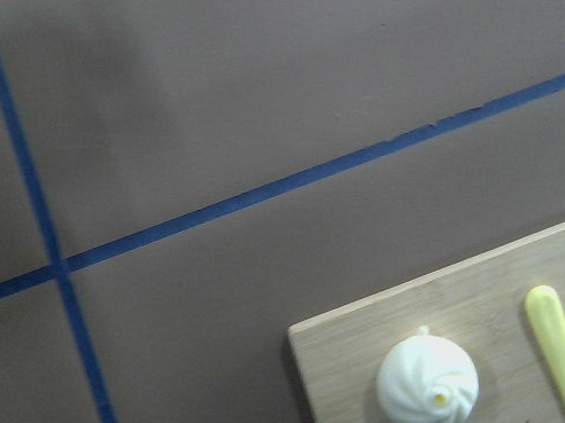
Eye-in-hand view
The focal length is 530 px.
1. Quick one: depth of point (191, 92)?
About 0.362 metres
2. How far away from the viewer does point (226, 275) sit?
About 0.359 metres
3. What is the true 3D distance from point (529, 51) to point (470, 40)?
About 0.043 metres
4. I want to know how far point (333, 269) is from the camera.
About 0.361 metres
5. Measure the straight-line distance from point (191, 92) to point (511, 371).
About 0.279 metres
